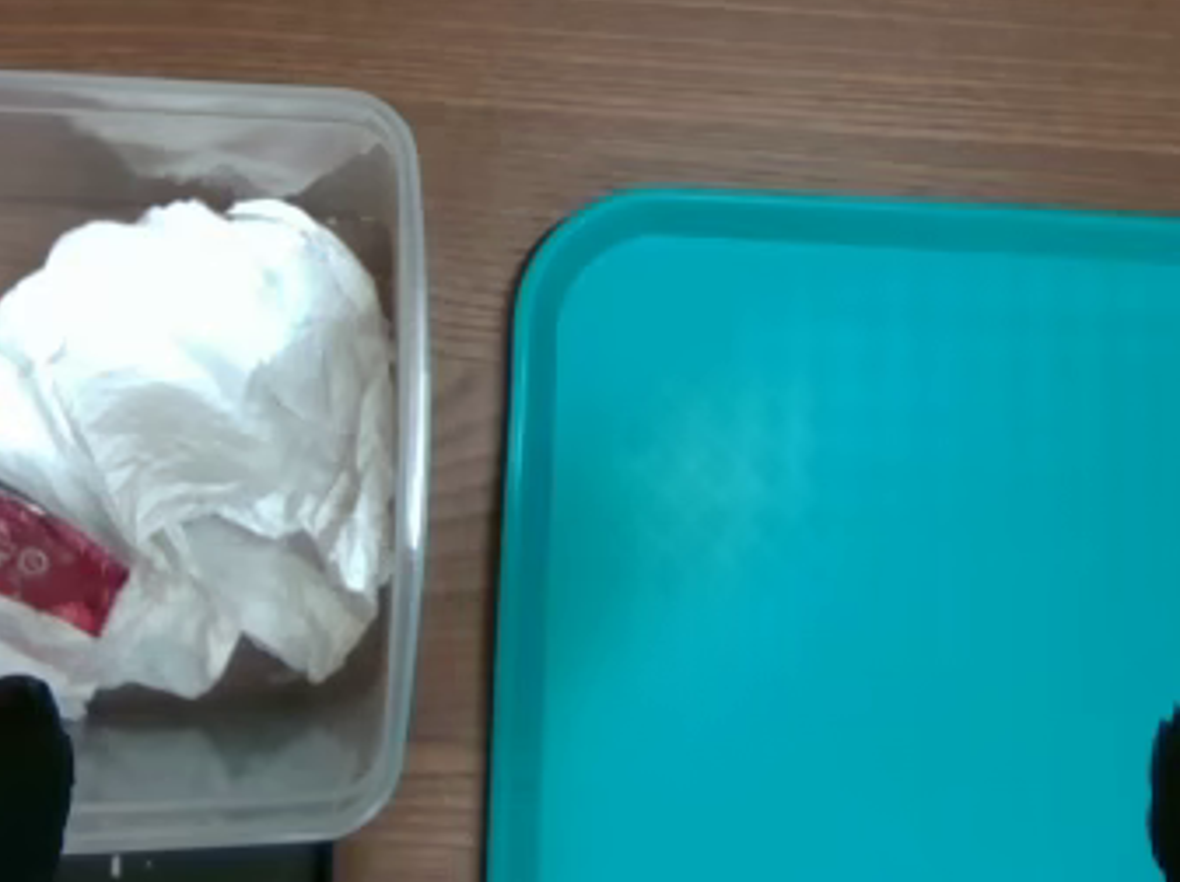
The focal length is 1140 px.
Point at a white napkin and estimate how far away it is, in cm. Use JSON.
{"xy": [187, 376], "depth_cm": 34.7}
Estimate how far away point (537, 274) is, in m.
0.374
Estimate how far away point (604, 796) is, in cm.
36.7
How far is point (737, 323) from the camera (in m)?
0.394
